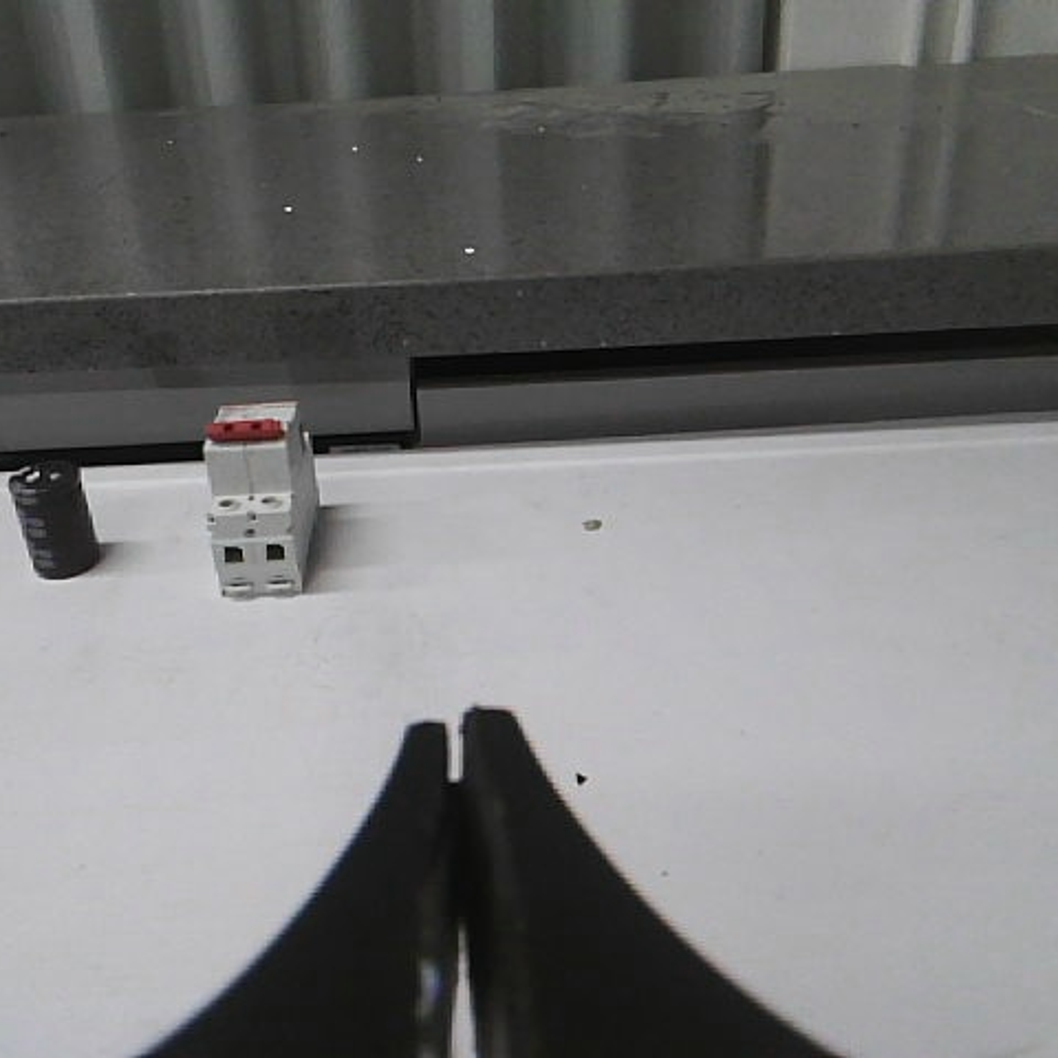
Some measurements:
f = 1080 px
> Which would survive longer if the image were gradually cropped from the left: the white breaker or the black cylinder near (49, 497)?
the white breaker
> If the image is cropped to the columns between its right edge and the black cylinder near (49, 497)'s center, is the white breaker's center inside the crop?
yes
